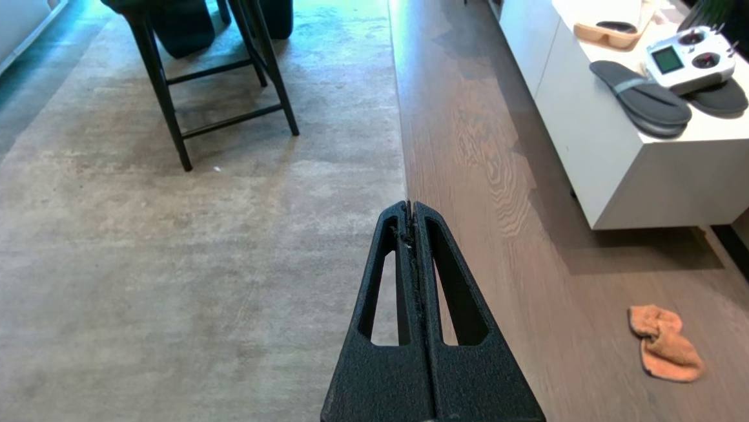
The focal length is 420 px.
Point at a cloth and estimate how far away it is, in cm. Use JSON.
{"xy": [664, 346], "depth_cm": 98.3}
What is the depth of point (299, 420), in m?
0.95
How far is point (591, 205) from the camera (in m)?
1.12
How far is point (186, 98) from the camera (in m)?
1.71
